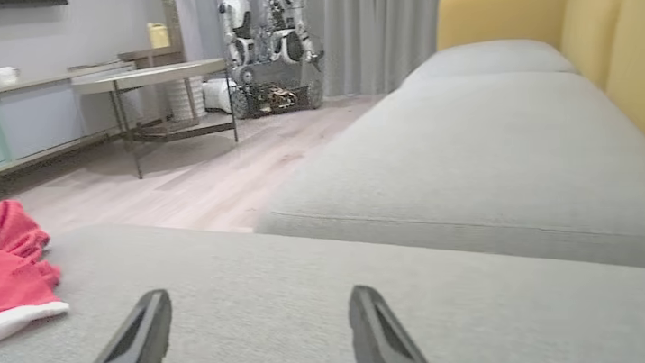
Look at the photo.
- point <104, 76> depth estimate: 8.5 ft.
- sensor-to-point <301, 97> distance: 11.2 ft.
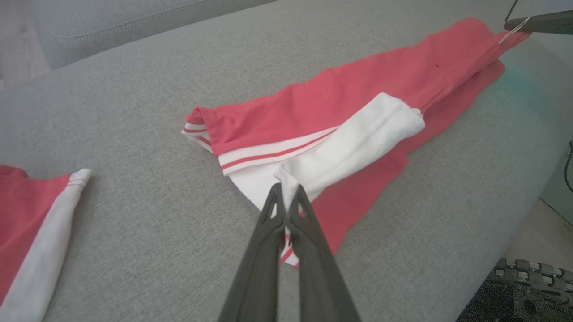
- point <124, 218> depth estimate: 0.6 ft.
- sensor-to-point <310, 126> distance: 0.6 ft.
